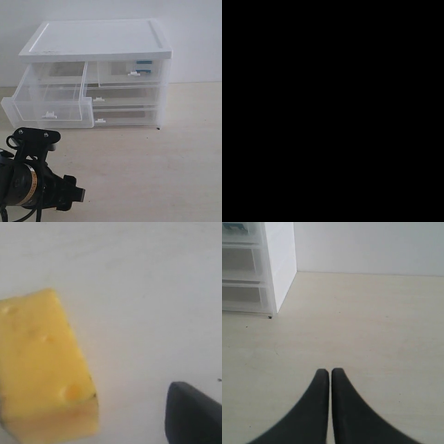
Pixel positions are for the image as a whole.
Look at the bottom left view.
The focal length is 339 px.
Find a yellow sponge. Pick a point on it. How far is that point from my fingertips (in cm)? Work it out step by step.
Where the fingertips would meet: pixel (69, 434), depth ≈ 12.0 cm
Yellow sponge: pixel (42, 369), depth ≈ 12.1 cm
Forward = object depth − fingertip depth = 12.1 − 12.0 = 0.1 cm
Right of the fingertips ≈ -1.0 cm
Down from the fingertips ≈ -2.3 cm
Total distance = √(forward² + right² + down²) = √(0.1² + (-1.0)² + (-2.3)²) = 2.5 cm
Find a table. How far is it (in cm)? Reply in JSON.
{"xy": [170, 270], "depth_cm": 16.7}
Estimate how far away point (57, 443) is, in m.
0.151
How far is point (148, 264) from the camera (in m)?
0.168
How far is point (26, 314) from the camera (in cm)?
14.7
